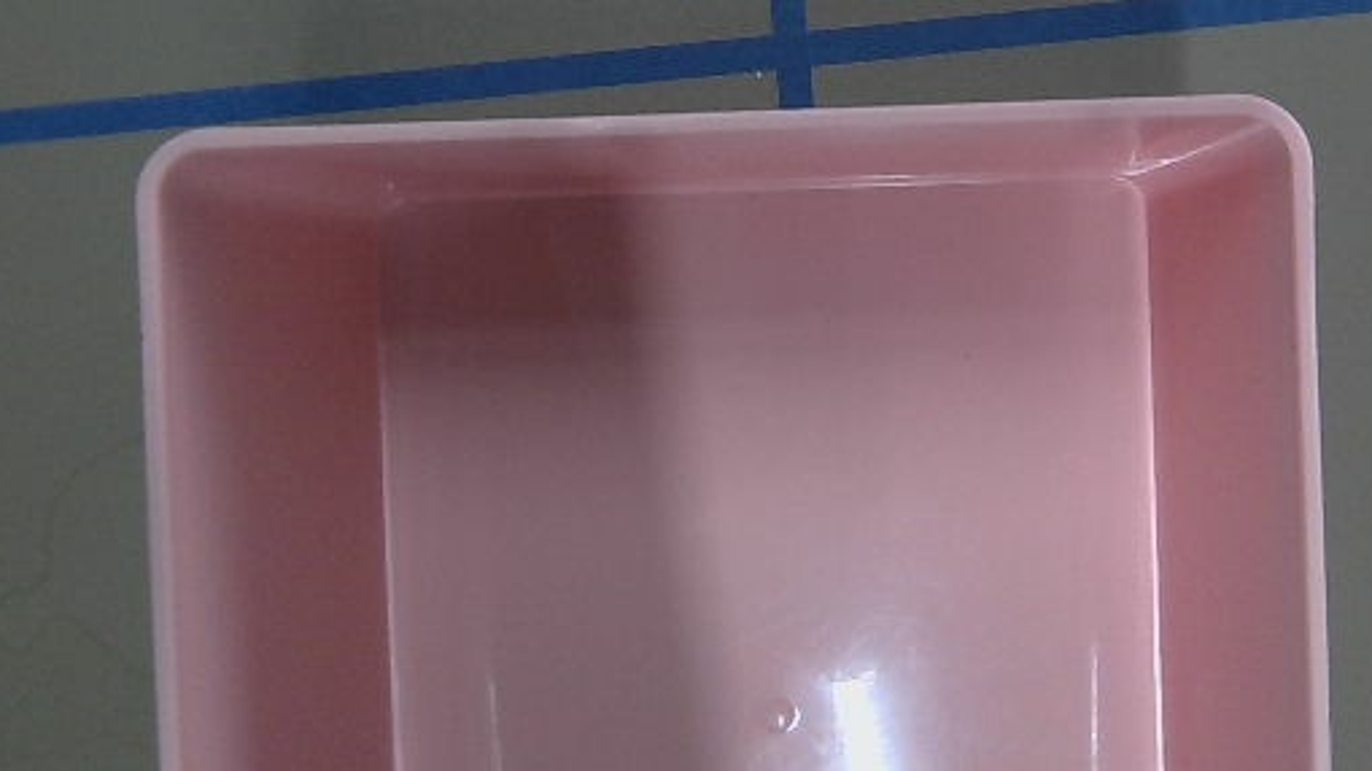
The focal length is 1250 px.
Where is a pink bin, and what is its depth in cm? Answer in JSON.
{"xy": [772, 508], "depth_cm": 35.6}
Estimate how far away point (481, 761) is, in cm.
35.8
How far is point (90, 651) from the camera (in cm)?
36.4
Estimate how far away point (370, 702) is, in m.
0.347
